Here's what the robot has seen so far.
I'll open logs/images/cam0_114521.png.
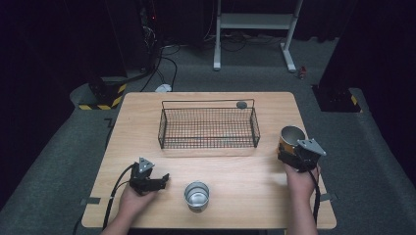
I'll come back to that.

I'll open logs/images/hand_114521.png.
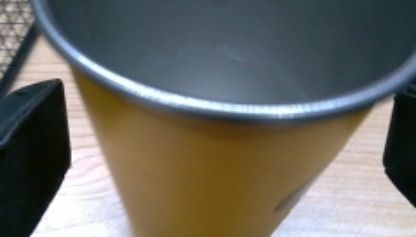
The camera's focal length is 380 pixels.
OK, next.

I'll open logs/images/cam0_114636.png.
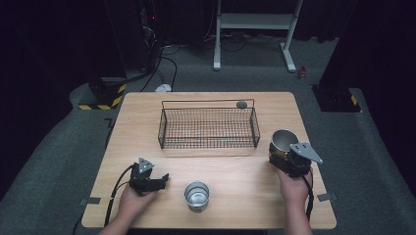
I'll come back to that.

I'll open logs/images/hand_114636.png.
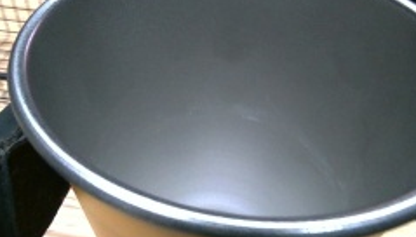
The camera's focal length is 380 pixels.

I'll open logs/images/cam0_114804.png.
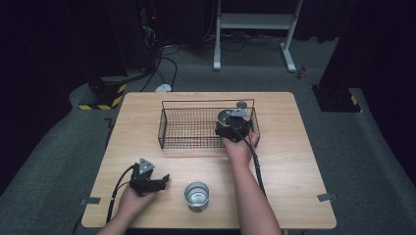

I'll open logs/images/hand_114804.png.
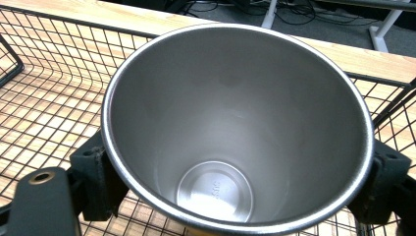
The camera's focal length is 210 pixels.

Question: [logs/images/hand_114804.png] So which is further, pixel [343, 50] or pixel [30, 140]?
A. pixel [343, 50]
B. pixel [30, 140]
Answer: A.

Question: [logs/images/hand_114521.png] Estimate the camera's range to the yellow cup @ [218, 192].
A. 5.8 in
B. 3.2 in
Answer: B.

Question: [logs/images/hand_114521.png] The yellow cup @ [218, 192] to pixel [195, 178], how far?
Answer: 0.3 in

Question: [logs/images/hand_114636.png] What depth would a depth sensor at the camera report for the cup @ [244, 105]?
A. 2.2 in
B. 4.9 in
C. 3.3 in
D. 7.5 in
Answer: B.

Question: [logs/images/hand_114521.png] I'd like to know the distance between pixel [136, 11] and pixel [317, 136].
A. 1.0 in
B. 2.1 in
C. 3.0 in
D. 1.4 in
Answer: C.

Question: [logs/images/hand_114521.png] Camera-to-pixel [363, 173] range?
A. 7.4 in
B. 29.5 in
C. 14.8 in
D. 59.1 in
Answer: A.

